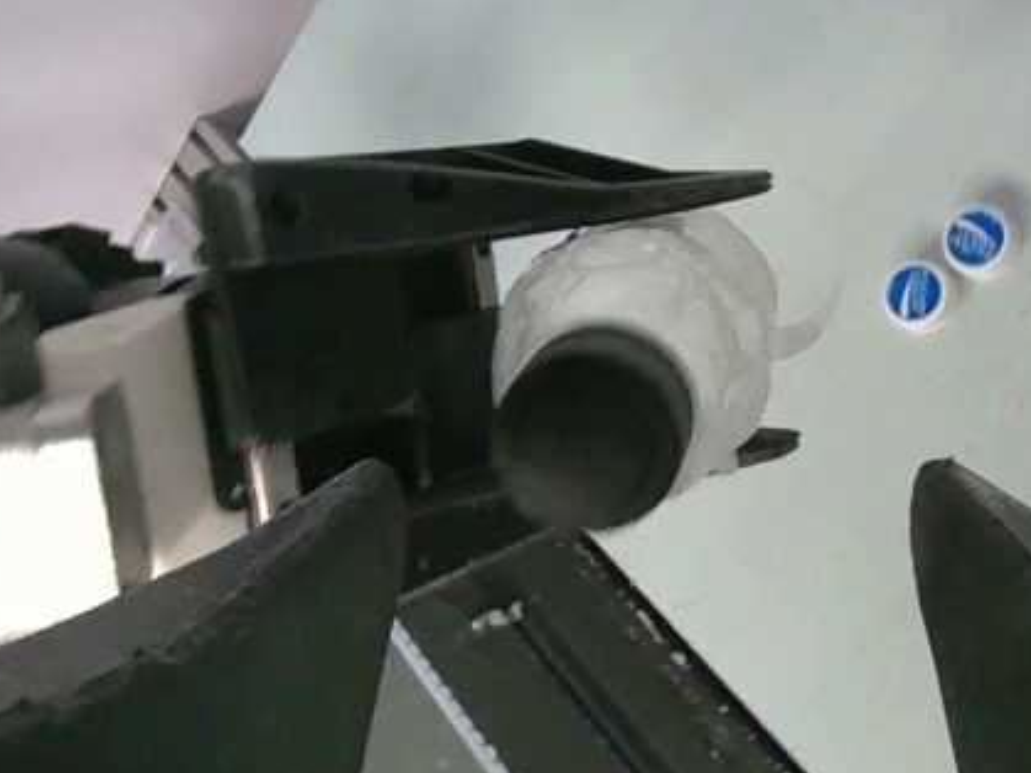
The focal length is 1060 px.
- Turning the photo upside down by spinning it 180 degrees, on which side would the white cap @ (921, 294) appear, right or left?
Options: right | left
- left
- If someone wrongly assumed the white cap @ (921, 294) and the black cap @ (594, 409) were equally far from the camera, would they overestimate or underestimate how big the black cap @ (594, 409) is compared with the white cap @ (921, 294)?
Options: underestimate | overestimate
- overestimate
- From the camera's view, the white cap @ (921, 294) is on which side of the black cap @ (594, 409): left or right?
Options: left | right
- right
